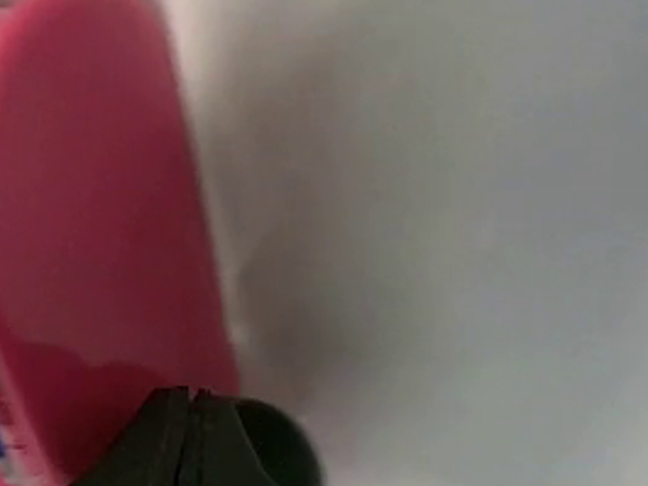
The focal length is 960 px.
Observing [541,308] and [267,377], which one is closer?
[541,308]

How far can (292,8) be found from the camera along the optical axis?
123 mm

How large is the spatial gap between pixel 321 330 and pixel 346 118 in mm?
45

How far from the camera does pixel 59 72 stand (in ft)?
0.36

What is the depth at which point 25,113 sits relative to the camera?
0.10 m

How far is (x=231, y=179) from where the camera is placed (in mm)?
149

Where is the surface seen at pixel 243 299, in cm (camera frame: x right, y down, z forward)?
(-1.4, 1.0, 16.8)

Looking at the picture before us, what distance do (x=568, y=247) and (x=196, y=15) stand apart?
5.9 cm

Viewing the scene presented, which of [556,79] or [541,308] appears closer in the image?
[556,79]

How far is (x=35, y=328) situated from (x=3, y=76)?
3.0 centimetres

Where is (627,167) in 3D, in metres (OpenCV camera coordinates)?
(0.035, -0.009, 0.117)

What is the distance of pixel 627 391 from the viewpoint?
140mm

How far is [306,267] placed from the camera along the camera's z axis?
154mm

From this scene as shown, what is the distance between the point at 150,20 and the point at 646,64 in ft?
0.20

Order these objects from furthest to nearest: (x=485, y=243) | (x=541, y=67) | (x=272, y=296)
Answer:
(x=272, y=296) > (x=485, y=243) > (x=541, y=67)

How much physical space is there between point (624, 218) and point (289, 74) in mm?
47

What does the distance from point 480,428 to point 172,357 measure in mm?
53

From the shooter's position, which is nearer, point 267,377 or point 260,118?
point 260,118

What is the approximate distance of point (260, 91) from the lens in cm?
13.5

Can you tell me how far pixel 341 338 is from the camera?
162 mm

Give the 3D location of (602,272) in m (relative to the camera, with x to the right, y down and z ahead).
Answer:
(0.036, 0.004, 0.128)

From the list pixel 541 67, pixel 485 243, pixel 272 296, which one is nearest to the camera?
pixel 541 67

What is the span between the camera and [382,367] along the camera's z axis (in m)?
0.16
